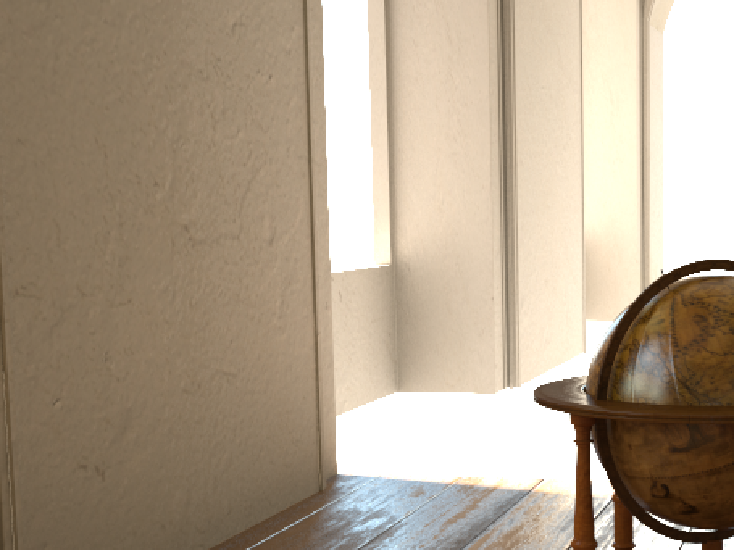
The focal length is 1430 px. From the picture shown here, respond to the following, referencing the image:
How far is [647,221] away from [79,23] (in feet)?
49.4

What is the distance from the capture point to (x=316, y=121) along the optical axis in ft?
28.4

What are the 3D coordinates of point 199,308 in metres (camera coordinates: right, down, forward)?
(-0.79, 0.17, 6.98)

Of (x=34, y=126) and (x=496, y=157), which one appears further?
(x=496, y=157)

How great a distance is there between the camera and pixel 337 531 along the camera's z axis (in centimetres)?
730

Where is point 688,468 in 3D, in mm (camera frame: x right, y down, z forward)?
(1053, 635, 4596)

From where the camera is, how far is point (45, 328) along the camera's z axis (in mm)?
5760

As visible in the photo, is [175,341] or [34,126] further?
[175,341]

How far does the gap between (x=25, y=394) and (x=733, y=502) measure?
106 inches

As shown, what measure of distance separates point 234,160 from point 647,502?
3.32 m

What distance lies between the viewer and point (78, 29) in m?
6.03

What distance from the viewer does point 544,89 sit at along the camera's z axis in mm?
13951

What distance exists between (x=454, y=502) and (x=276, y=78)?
250 centimetres

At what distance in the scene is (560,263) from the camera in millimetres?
14623

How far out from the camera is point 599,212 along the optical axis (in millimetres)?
20013

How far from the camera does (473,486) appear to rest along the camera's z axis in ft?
27.4

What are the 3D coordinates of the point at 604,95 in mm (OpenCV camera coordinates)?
(3303, -2497, 19902)

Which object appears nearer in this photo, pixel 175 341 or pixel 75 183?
pixel 75 183

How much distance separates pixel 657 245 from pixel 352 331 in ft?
33.8

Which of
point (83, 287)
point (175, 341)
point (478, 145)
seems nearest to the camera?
point (83, 287)

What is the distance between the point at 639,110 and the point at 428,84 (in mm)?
8142

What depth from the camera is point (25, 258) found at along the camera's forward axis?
18.5 ft

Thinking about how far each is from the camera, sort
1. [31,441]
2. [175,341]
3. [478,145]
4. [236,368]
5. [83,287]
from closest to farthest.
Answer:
[31,441] < [83,287] < [175,341] < [236,368] < [478,145]
